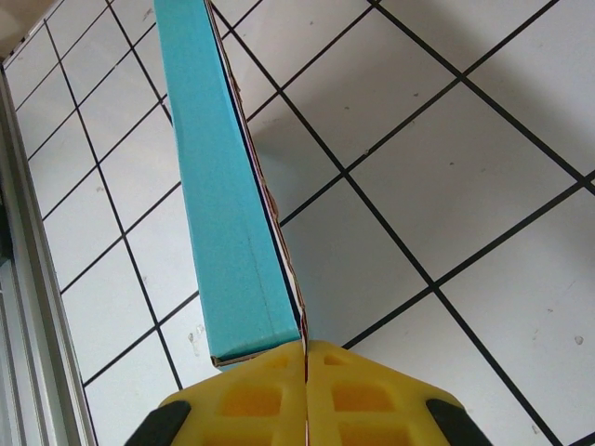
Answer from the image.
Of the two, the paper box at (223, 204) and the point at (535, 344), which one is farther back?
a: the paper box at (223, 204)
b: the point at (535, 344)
b
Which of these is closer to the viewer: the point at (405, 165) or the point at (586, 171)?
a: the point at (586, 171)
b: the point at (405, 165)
a
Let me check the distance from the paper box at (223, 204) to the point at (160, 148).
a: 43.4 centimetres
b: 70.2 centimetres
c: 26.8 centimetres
c
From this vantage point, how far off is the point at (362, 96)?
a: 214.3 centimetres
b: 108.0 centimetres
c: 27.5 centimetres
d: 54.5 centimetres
c
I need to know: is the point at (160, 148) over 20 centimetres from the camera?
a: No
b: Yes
b
